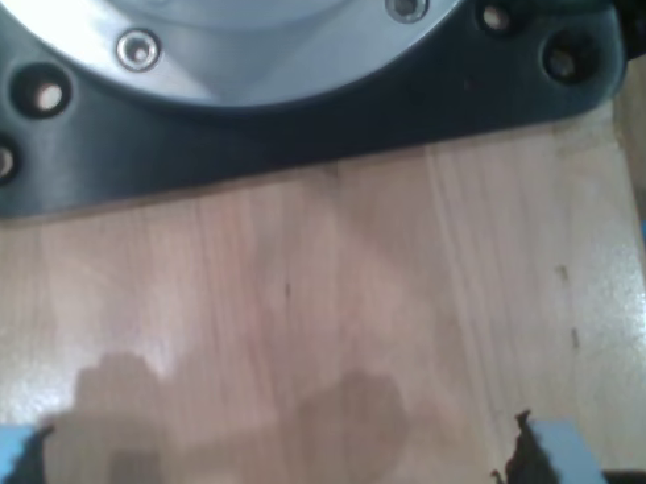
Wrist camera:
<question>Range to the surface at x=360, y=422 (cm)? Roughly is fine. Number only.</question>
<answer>17</answer>
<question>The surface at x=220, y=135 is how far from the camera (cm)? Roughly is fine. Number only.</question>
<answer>16</answer>
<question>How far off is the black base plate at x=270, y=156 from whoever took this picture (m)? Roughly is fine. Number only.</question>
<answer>0.17</answer>
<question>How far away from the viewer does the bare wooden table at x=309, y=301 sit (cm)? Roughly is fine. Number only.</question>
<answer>17</answer>
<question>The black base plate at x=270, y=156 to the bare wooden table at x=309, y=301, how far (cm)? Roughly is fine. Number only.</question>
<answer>3</answer>
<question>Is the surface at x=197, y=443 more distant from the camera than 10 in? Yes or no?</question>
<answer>no</answer>
